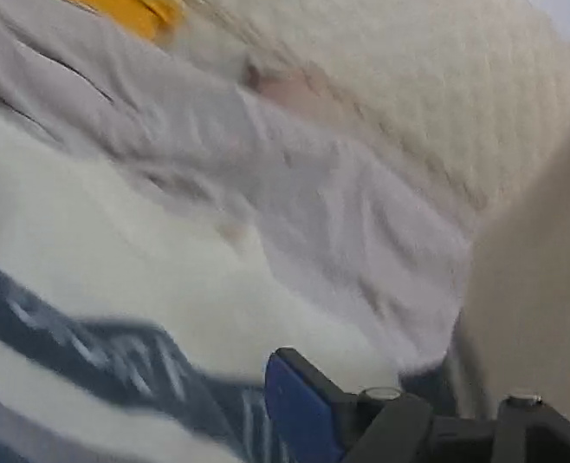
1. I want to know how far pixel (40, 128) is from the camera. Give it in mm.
611 millimeters.
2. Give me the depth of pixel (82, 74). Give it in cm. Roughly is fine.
I'd estimate 68 centimeters.
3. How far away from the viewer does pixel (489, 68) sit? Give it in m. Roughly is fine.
Depth: 1.16 meters.
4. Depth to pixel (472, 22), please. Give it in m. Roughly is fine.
1.12 meters from the camera.
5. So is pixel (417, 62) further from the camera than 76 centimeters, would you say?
Yes.
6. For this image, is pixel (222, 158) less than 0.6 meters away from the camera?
No.
